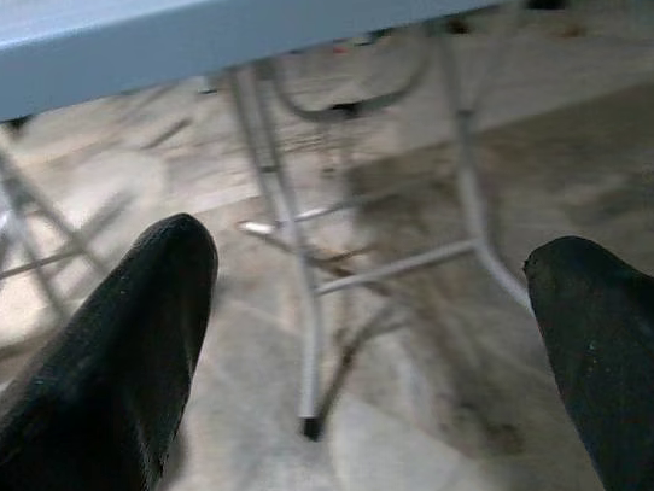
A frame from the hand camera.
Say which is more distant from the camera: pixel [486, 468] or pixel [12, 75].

My answer is pixel [486, 468].

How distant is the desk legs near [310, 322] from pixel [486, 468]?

Somewhere around 37.8 cm.

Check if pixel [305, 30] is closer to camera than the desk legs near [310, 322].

Yep

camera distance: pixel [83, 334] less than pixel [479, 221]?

Yep

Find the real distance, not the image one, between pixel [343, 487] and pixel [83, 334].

approx 83.5 cm

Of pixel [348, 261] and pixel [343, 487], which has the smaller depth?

That's pixel [343, 487].

